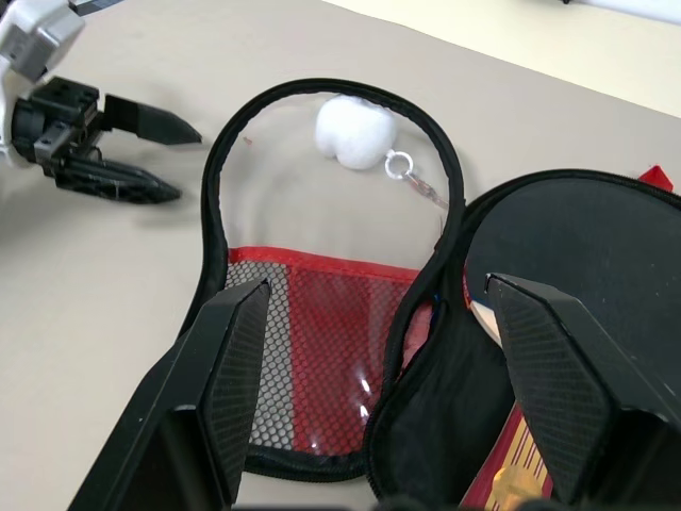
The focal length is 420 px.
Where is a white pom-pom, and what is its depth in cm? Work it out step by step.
Pixel: (356, 130)
Endpoints: (317, 116), (390, 149)
Size in pixels = √((390 − 317)² + (149 − 116)²) = 80 px
Real size ≈ 5.9 cm
Distance = focal length × real size / size in pixels = 420 × 5.9 / 80 = 31.0 cm
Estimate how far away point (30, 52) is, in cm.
22.2
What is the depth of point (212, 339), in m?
0.071
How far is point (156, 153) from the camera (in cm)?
33.4
